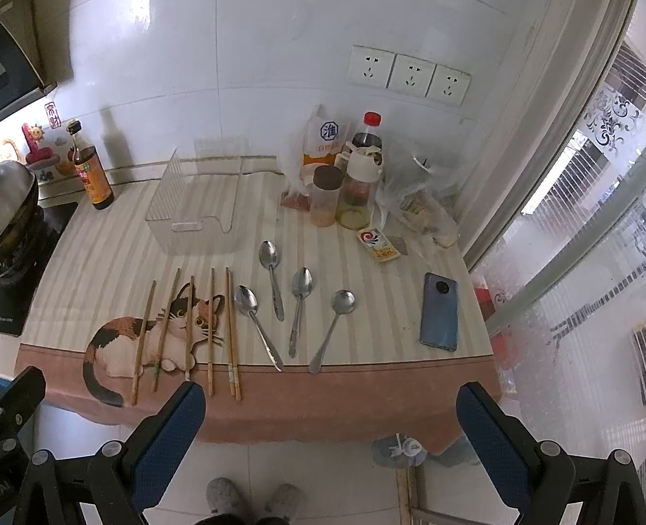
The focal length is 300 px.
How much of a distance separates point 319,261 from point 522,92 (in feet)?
1.767

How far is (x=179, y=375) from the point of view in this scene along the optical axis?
16.01 inches

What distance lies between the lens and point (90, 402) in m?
0.354

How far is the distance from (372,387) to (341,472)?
799mm

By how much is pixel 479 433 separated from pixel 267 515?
1107 mm

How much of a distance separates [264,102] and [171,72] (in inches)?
8.62

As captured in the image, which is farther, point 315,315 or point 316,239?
point 316,239

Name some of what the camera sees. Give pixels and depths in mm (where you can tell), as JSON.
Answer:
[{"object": "cat-print tablecloth", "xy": [105, 264], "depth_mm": 511}, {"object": "clear plastic bin", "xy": [197, 206]}, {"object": "blue phone", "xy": [440, 312], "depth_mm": 522}, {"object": "dark sauce bottle", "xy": [90, 167], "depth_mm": 508}]

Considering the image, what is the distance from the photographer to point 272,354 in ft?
1.471

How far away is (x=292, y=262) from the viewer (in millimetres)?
561

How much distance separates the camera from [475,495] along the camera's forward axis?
1.871ft

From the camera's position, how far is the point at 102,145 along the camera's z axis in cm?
57.1

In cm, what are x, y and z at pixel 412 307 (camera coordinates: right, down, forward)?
(16.4, 8.0, 53.0)

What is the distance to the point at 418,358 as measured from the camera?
469mm

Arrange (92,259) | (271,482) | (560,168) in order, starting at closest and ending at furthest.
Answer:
(560,168)
(92,259)
(271,482)

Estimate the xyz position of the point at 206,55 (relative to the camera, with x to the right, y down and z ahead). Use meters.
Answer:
(-0.231, -0.422, 0.462)

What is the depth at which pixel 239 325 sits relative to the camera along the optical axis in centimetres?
47.2

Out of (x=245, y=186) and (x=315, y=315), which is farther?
(x=245, y=186)
